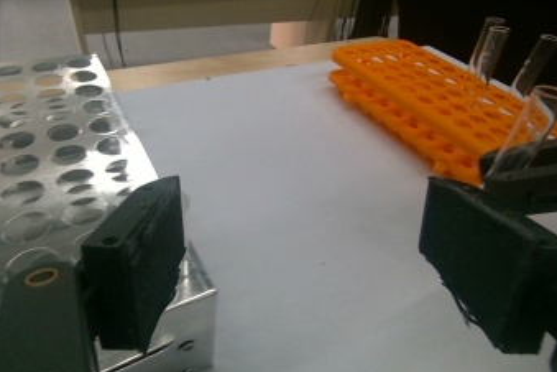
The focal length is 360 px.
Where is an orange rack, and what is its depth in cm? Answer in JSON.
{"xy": [451, 116], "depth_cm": 32.7}
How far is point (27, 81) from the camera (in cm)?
24.6
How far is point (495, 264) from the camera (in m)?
0.07
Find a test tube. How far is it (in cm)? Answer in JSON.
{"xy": [547, 101], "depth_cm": 16.8}
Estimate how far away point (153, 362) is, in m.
0.15
